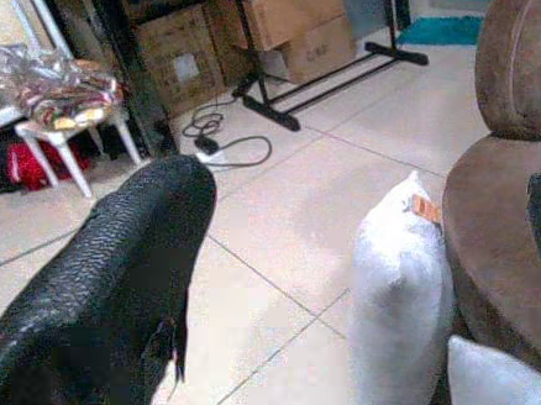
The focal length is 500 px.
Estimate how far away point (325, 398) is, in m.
0.911
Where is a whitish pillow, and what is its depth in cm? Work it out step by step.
Position in the image: (403, 290)
Edge pixels: (354, 304), (453, 309)
Size in the image = √((453 − 354)² + (309 − 304)²) = 99 px
True size ≈ 13.9 cm
Distance = focal length × true size ÷ size in the image = 500 × 13.9 ÷ 99 = 70.2 cm
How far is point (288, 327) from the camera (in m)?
1.060
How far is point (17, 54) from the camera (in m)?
1.532
